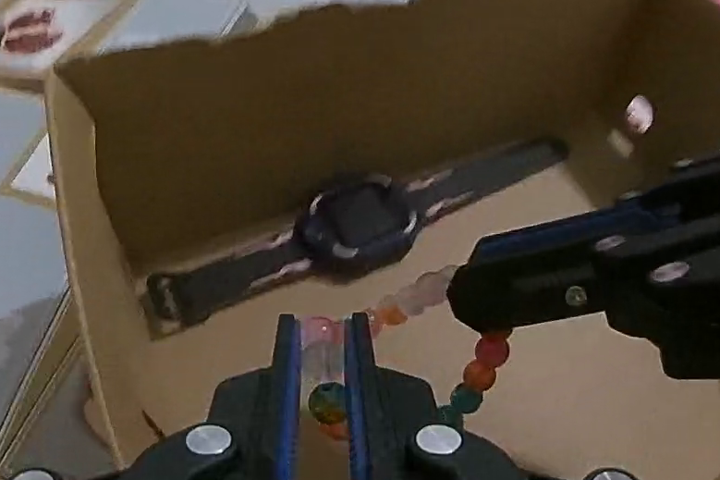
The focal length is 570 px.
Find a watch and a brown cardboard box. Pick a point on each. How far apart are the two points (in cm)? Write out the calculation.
Watch: pixel (362, 224), depth: about 24.9 cm
Brown cardboard box: pixel (188, 149), depth: about 20.7 cm
Offset in the image plane: about 7.4 cm
Depth offset = 24.9 - 20.7 = 4.2 cm
Total distance = sqrt(offset in the image plane^2 + depth offset^2) = sqrt(7.4^2 + 4.2^2) = 8.5 cm
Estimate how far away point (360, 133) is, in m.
0.245
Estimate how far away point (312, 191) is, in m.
0.259
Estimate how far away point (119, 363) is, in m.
0.128
